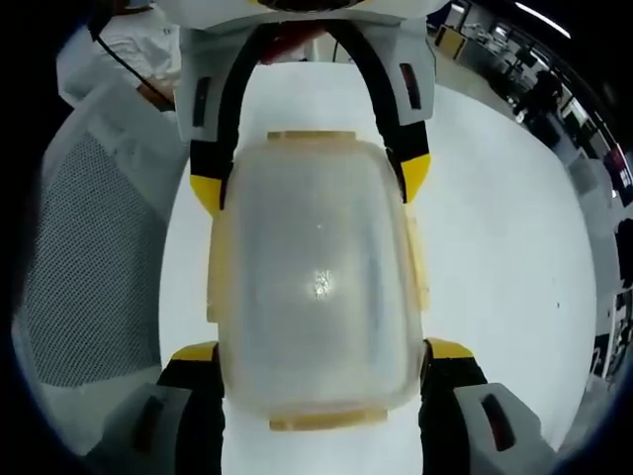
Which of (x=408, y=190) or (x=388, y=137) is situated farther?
(x=408, y=190)

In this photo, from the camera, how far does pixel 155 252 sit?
180mm

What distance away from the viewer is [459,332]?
16.1 cm

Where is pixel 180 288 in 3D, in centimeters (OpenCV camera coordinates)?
(-12.9, 4.1, 16.1)

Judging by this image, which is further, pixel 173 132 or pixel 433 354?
pixel 173 132

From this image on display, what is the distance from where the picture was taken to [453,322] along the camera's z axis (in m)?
0.165

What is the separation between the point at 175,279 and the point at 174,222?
0.061 metres

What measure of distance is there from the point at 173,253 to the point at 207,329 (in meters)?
0.081

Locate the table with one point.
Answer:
[504,228]

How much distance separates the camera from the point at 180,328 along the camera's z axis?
0.150 meters

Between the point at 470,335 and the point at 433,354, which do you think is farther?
the point at 470,335

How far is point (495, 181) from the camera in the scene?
0.751 feet

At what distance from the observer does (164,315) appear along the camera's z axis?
15.2 cm

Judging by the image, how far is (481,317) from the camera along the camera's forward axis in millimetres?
166

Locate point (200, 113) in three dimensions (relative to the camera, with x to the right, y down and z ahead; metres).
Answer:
(-0.061, -0.067, 0.078)

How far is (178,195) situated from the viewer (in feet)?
0.624

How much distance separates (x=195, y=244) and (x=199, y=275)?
0.030 metres

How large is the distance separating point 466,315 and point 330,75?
402 mm
